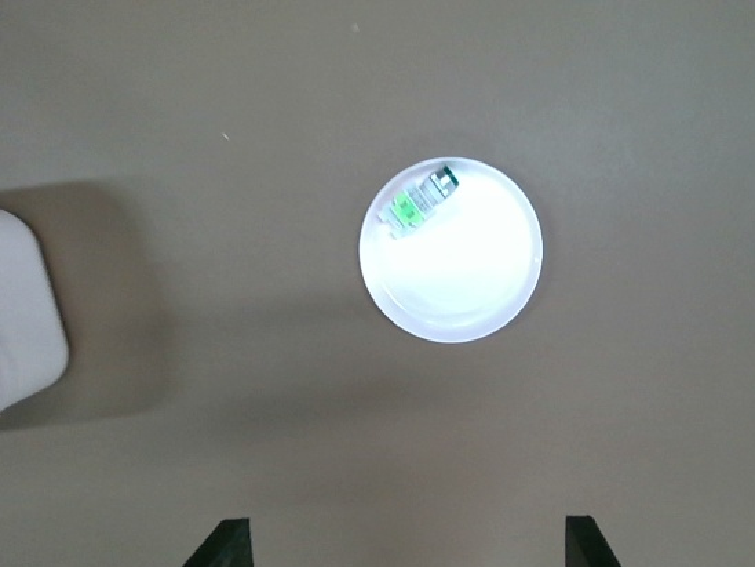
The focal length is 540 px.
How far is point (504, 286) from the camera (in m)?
0.548
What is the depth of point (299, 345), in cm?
57.6
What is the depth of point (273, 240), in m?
0.553
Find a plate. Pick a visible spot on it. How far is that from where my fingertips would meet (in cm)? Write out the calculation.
Where the fingertips would meet: at (409, 527), depth ≈ 16.4 cm
Plate: at (451, 282), depth ≈ 55.1 cm
Ahead = object depth - fingertip depth = 55.1 - 16.4 = 38.7 cm
Right of the fingertips ≈ 1.8 cm
Down from the fingertips ≈ -11.2 cm
Distance = √(ahead² + right² + down²) = √(38.7² + 1.8² + (-11.2)²) = 40.3 cm
